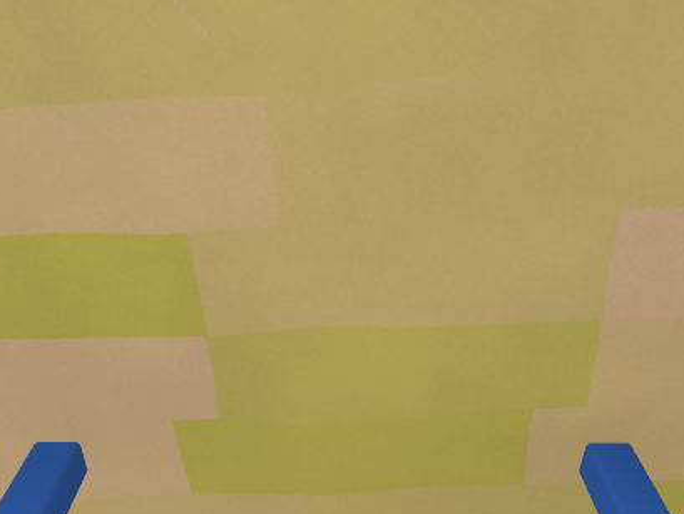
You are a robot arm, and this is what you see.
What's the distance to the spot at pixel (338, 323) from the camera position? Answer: Estimated at 111 millimetres.
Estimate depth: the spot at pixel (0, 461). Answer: 129 millimetres or so.
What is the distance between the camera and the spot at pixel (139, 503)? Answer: Roughly 135 millimetres.
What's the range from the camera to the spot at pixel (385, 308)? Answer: That's 109 millimetres.
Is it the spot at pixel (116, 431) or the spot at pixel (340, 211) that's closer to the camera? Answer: The spot at pixel (340, 211) is the nearer one.
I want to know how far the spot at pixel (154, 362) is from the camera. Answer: I'd say 116 millimetres.
